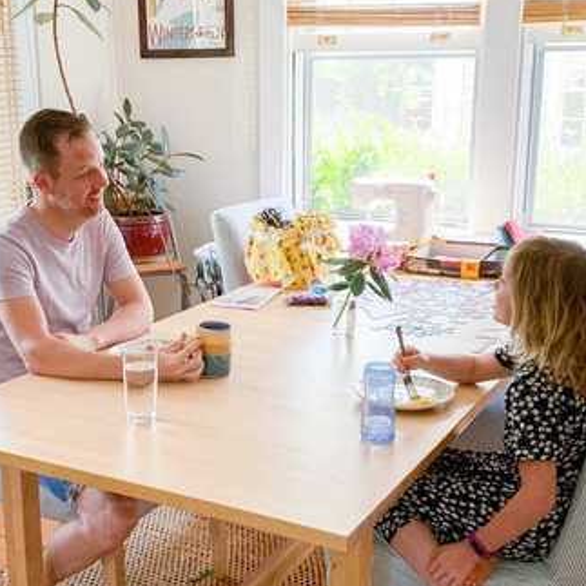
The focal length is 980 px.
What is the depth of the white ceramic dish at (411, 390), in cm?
190.5
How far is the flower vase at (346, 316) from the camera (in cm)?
239.5
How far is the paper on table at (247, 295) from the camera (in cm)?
272.1
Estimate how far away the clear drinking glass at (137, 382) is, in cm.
179.5
